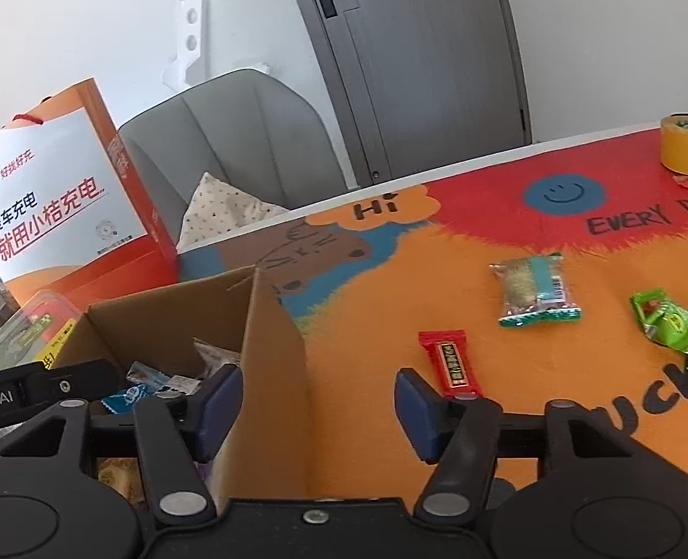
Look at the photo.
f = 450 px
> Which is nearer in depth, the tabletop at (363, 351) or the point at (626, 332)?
the point at (626, 332)
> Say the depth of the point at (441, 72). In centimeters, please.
about 178.5 centimeters
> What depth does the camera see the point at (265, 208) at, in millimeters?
about 973 millimeters
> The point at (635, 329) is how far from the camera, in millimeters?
about 278 millimeters
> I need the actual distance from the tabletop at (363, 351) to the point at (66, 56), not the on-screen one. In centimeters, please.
about 208.4 centimeters
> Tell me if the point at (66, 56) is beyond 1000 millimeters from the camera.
yes
